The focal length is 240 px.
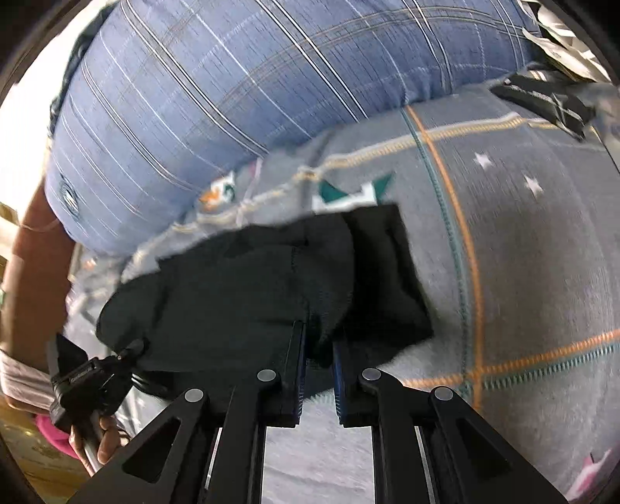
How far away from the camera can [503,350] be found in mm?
106

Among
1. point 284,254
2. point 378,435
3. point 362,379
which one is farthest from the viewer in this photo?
point 284,254

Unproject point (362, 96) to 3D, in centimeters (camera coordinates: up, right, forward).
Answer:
(21.5, 5.8, 24.2)

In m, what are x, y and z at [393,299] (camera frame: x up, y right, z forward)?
(-0.020, 0.049, 0.144)

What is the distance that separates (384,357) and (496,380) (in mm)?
78

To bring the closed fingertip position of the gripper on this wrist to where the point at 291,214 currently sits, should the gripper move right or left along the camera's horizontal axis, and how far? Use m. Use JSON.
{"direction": "left", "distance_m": 0.025}

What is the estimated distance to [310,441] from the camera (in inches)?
5.98

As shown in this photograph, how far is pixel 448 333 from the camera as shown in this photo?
0.422ft

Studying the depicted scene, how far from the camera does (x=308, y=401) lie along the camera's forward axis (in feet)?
0.532

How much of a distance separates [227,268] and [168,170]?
0.265 metres

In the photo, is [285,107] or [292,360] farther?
[285,107]

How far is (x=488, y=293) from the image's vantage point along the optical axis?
0.399 ft

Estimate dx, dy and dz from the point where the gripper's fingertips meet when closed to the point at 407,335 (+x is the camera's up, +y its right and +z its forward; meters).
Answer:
(-0.006, 0.056, 0.009)

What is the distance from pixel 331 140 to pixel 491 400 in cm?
29.5

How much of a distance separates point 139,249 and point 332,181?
1.898ft

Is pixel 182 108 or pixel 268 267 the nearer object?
pixel 268 267

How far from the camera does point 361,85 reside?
0.742ft

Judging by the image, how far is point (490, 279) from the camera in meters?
0.123

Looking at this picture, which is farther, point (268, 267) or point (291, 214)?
point (291, 214)

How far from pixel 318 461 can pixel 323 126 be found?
372mm

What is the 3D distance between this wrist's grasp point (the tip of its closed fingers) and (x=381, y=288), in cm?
5.0

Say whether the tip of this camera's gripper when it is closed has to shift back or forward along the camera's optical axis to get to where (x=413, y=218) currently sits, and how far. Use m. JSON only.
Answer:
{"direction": "forward", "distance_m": 0.035}

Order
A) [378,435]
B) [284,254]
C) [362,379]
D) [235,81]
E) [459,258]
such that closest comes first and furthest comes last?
1. [378,435]
2. [362,379]
3. [459,258]
4. [284,254]
5. [235,81]

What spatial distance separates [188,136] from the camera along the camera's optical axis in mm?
288

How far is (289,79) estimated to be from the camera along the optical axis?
222mm

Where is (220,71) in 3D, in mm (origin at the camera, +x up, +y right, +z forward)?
(251, -123, 211)

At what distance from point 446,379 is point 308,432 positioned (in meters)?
0.111
